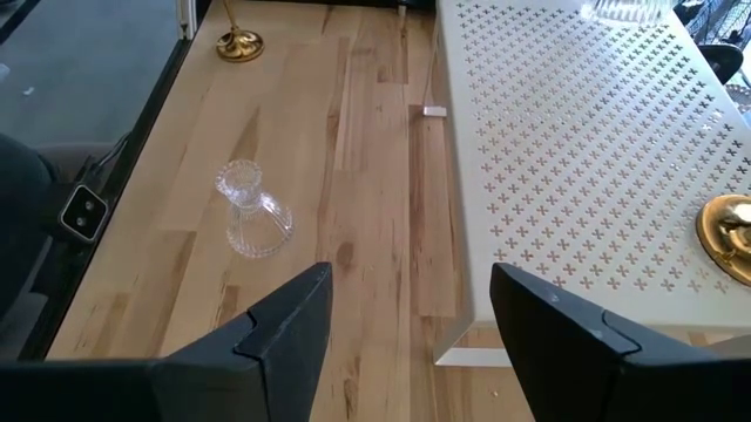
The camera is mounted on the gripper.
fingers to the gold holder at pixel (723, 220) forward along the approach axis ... 0.124 m
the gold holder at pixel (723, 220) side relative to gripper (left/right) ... right
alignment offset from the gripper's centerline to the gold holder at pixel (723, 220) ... 0.204 m right; 0.034 m down
